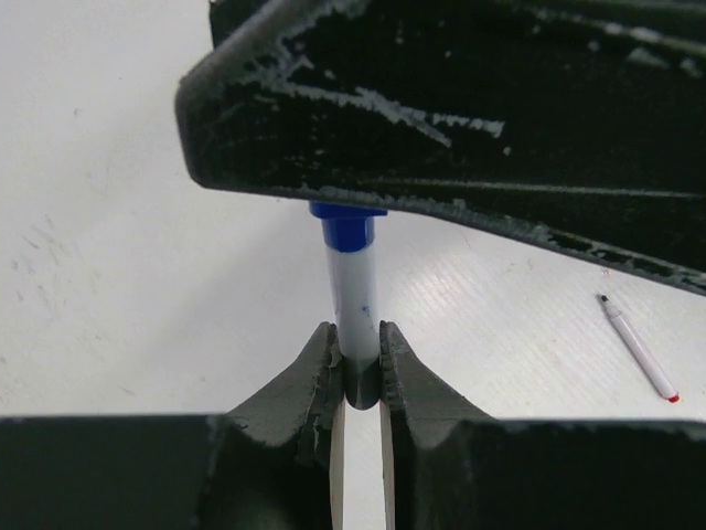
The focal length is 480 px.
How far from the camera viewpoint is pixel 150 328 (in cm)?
34.2

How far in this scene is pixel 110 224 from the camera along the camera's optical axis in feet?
1.128

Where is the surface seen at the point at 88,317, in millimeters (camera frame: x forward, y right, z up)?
(345, -188, -37)

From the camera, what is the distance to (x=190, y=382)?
13.41 inches

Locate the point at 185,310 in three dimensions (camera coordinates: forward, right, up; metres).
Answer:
(0.341, -0.117, -0.032)

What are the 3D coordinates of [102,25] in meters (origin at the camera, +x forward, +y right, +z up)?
(0.344, -0.178, 0.169)

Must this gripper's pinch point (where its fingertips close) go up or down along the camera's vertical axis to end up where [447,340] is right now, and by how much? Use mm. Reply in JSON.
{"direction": "down", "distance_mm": 33}

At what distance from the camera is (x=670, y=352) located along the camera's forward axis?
32.1 centimetres

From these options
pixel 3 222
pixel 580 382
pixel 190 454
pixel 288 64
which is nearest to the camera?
pixel 190 454

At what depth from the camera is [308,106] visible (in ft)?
0.184

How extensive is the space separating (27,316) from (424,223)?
0.291 metres

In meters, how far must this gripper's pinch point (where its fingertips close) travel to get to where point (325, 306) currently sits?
0.187

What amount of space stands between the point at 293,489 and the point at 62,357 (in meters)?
0.359

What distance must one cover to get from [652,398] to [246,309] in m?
0.290

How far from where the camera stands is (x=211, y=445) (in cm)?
3.4

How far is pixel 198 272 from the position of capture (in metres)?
0.340

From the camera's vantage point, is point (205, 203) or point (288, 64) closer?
point (288, 64)

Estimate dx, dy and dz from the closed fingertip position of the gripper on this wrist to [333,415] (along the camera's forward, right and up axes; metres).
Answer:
(-0.063, -0.007, -0.007)

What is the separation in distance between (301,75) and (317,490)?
5.3 cm

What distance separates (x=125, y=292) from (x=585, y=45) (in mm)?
352

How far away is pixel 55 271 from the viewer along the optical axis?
34.6 centimetres

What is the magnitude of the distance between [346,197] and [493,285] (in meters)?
0.281

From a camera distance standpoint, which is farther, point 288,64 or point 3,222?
point 3,222

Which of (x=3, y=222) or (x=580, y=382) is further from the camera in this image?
(x=3, y=222)

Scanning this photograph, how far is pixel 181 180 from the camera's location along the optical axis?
0.340 metres

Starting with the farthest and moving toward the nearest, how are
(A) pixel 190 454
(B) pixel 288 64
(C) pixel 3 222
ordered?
(C) pixel 3 222 > (B) pixel 288 64 > (A) pixel 190 454

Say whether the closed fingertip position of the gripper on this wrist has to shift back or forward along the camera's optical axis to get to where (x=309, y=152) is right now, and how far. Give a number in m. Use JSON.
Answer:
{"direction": "back", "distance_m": 0.088}
